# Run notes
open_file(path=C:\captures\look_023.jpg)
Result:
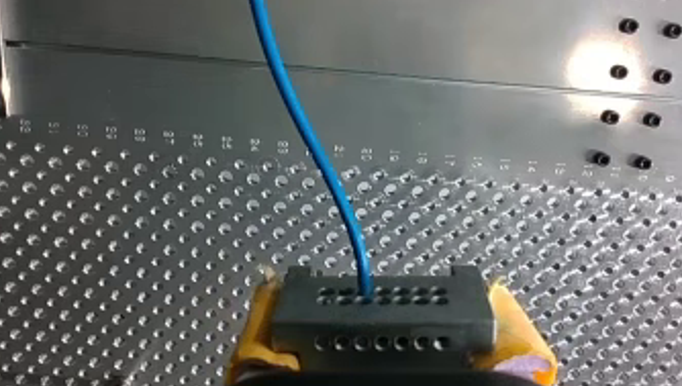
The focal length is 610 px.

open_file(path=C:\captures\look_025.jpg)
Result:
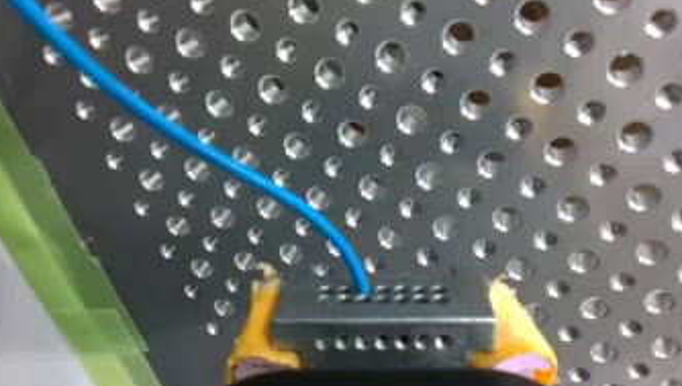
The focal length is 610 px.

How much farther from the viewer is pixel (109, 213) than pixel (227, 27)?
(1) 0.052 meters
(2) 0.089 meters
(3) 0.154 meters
1
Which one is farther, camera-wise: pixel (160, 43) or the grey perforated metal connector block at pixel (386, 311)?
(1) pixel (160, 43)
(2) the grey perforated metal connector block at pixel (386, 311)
1
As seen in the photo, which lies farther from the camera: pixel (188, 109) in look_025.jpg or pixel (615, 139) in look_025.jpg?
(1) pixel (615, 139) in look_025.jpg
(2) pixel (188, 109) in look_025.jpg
2
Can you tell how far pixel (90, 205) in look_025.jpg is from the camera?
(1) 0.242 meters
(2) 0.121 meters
1
